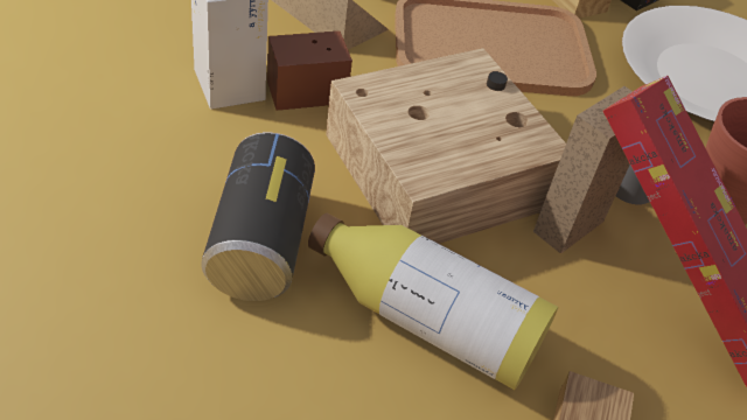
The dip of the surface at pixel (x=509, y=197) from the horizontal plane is 90°.
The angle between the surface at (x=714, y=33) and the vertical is 65°.
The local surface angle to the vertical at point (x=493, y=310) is 67°.
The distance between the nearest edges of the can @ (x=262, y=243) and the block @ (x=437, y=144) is 0.04 m.
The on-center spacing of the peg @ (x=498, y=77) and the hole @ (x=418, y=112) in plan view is 0.08 m.
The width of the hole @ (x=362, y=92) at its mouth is 0.01 m.
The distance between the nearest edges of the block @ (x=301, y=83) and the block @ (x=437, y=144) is 0.03 m.
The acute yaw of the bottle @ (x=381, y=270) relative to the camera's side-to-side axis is 31°.
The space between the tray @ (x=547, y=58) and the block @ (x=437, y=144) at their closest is 0.02 m.
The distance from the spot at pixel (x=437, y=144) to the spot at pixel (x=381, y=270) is 0.14 m.
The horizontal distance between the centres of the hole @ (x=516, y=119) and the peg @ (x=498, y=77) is 0.05 m.
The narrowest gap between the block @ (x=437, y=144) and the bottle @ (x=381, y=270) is 0.01 m.
